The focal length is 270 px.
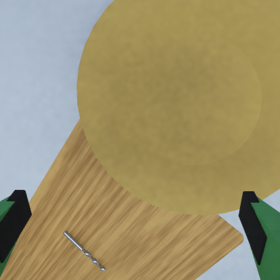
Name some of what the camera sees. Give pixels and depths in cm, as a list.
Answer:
- plate (202,87): 22.9 cm

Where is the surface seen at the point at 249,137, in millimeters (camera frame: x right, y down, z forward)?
(95, -2, 229)

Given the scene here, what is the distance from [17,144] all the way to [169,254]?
213mm

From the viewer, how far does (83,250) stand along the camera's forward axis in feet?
1.078

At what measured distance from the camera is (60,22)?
25.5 cm

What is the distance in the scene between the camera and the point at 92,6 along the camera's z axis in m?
0.241

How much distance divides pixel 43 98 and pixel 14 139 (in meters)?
0.066

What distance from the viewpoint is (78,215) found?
1.048 ft

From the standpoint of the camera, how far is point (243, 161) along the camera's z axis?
23.3 cm

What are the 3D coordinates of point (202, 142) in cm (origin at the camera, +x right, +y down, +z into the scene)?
(5.7, 0.3, 24.3)

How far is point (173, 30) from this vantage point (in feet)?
0.725

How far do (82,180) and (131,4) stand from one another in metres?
0.184

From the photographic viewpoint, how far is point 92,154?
28.8 cm

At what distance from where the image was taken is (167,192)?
0.257 meters
